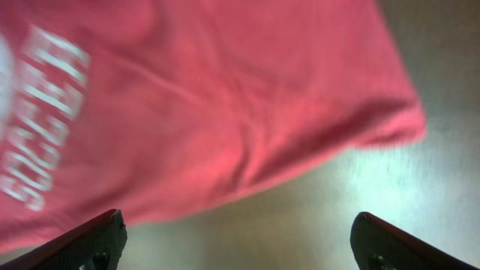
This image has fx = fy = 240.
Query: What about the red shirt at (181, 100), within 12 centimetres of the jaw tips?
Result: no
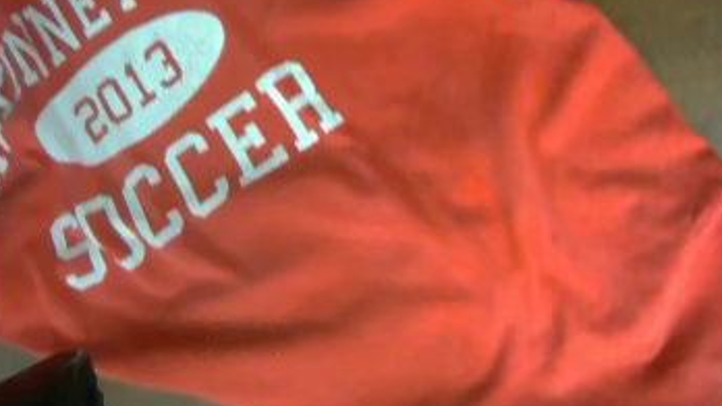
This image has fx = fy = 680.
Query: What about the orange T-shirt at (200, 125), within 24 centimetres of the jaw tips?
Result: no
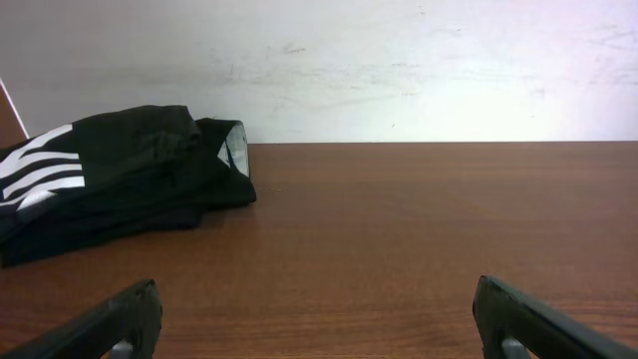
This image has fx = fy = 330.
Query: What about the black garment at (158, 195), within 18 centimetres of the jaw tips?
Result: no
